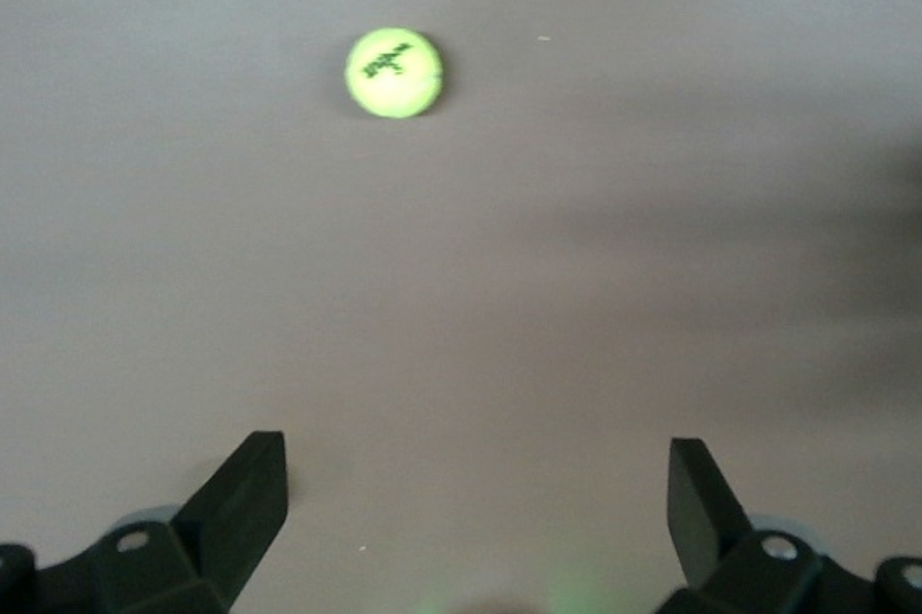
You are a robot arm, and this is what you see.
- Tell me whether the jaws would still fall short of the ball at (393,74) once pushed 20 centimetres along their axis. Yes or no?
- Yes.
- how far should the hand go to the side and up or down to be in front of the ball at (393,74)
Report lengths in centimeters.
- Slide 8.2 centimetres left and 14.7 centimetres up.
